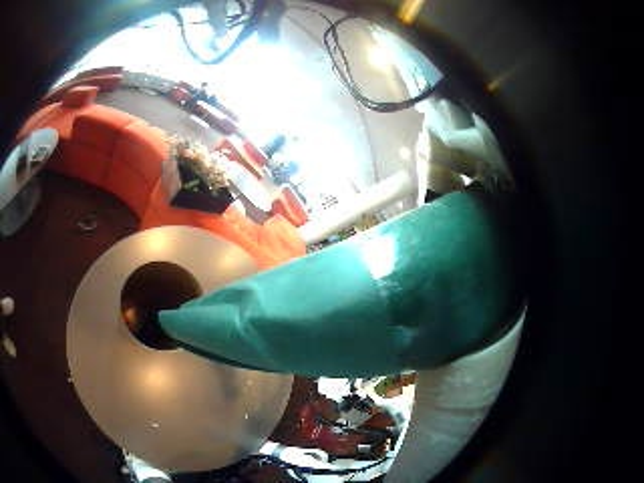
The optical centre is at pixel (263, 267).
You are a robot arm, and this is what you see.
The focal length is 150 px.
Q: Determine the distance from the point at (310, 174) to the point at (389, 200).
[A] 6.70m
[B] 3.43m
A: B
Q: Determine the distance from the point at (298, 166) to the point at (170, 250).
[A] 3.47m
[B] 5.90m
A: B
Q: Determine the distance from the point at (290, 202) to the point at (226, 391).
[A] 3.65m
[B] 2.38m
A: A
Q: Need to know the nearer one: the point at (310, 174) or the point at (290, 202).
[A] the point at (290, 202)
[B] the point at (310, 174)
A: A
